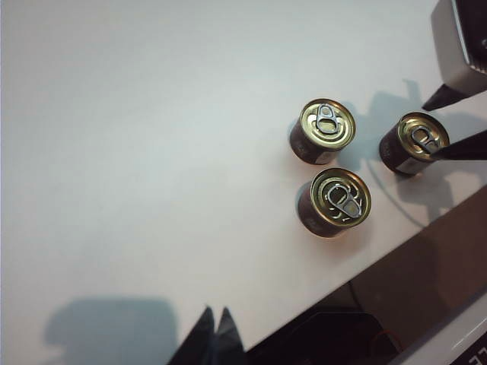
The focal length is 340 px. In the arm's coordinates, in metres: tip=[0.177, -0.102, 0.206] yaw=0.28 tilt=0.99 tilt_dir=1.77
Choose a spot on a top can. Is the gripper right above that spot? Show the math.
Top can: at (327, 122)
Where the gripper would land: (203, 346)
Gap right in the picture ~ 0.098 m
Gap up in the picture ~ 0.189 m
Picture right, in the arm's axes = (cos(yaw), sin(yaw)) = (cos(0.28), sin(0.28)) = (0.961, 0.276)
Picture up, in the arm's axes = (-sin(yaw), cos(yaw)) = (-0.276, 0.961)
Move = gap right * picture right + gap up * picture up = 0.098 * (0.961, 0.276) + 0.189 * (-0.276, 0.961) = (0.042, 0.209) m
New position = tip + move = (0.177, -0.102) + (0.042, 0.209) = (0.219, 0.107) m
Distance to move = sqrt(0.042**2 + 0.209**2) = 0.213 m
Lined up (within 0.02 m)? 0.213 >= 0.02, so no
